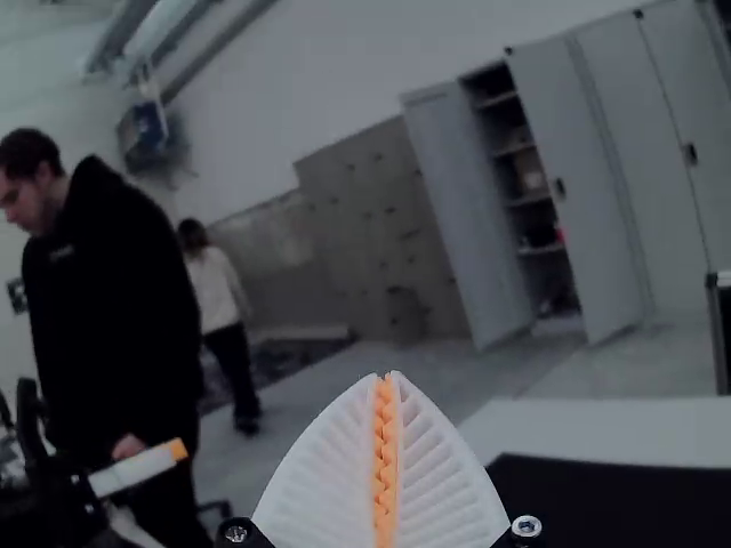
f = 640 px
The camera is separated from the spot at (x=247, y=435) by 4.15 meters.
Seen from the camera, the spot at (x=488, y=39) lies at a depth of 3.77 meters.
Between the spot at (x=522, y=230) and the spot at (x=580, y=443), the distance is 3.33 meters.
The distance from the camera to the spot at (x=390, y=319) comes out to 5.19 meters.
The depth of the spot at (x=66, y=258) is 1.25 meters.
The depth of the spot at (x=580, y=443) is 1.07 meters.
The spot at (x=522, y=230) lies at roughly 4.27 meters from the camera.
